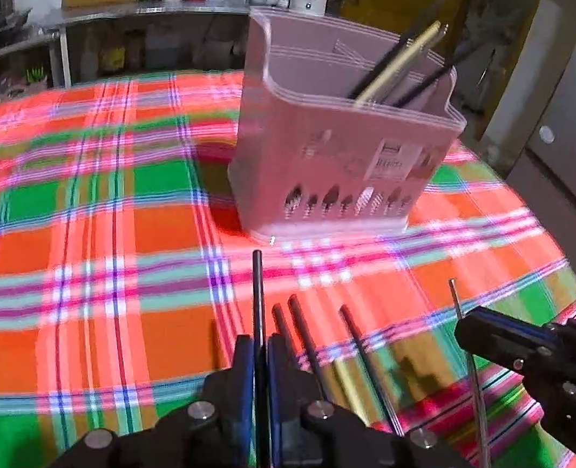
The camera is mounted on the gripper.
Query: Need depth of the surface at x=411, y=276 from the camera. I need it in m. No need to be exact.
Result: The camera is 0.24 m from the surface at x=411, y=276.
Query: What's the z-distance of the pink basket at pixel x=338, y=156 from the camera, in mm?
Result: The depth is 197 mm.
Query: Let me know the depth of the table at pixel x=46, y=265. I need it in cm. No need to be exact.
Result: I'd say 17 cm.
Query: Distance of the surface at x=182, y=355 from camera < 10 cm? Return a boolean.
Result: False
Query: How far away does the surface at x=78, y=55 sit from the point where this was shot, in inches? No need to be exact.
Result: 40 in, roughly.
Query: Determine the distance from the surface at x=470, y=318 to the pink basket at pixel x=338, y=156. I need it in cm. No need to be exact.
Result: My estimate is 12 cm.
